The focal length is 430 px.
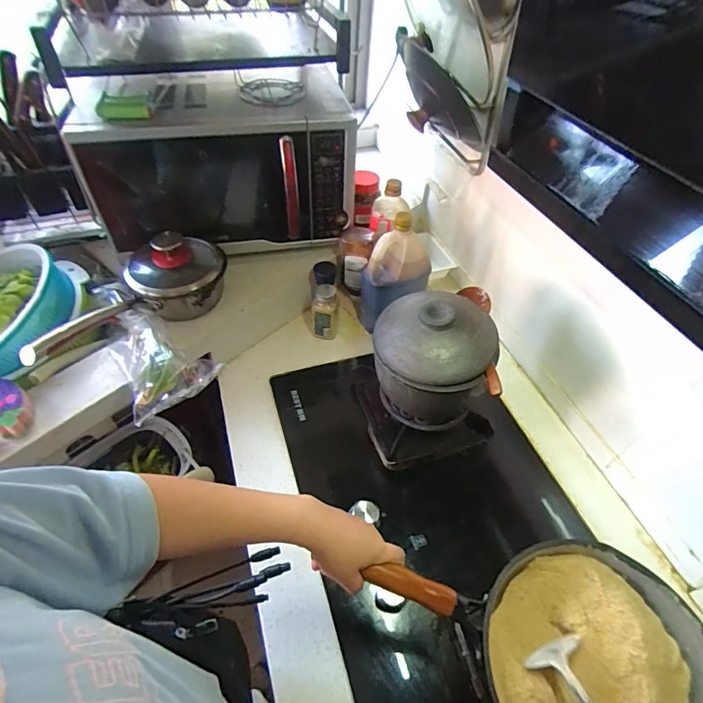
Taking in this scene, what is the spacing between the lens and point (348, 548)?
0.426 meters

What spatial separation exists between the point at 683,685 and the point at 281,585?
0.481 metres

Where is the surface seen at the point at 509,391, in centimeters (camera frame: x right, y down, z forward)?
(31.3, 7.9, 85.3)

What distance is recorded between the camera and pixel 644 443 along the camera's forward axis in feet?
2.184

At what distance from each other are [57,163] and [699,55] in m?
1.611

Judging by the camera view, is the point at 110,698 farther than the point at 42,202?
No

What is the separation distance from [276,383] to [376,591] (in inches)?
15.64

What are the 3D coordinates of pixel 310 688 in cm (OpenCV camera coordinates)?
(-5.2, 42.1, 53.7)

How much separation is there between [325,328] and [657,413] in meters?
0.594

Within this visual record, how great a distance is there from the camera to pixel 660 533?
66.0 centimetres

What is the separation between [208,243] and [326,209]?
24.5cm

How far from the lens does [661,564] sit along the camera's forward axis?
65.5cm

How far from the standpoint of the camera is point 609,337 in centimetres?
67.6

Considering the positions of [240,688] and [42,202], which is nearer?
[240,688]

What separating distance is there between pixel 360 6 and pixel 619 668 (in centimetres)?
172.9

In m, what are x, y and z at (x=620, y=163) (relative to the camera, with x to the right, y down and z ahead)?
(0.358, -0.250, 0.572)

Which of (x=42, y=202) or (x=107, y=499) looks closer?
(x=107, y=499)

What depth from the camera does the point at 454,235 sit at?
1.030 meters

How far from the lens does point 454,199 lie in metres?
0.983

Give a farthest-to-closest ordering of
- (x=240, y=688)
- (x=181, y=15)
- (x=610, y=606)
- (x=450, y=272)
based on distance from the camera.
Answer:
(x=450, y=272) → (x=181, y=15) → (x=610, y=606) → (x=240, y=688)

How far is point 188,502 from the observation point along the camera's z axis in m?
0.381

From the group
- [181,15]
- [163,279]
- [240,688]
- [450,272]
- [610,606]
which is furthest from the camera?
[450,272]

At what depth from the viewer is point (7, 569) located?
267mm
